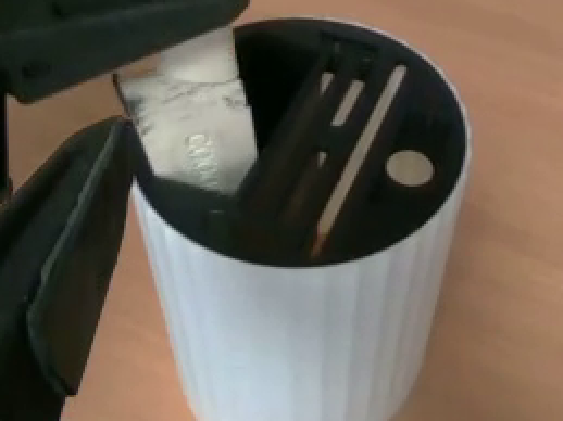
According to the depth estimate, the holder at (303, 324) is 29.7 centimeters from the camera.
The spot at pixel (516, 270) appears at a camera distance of 48.8 centimeters.
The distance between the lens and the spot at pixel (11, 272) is 9.7 centimeters.
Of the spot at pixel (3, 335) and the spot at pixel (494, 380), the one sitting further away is the spot at pixel (494, 380).
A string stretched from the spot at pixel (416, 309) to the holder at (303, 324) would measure 6.0 centimeters.
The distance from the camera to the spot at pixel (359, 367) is 33.5 centimeters.
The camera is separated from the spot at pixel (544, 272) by 48.5 centimeters.
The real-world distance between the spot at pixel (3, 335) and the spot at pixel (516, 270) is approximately 44.7 centimeters.
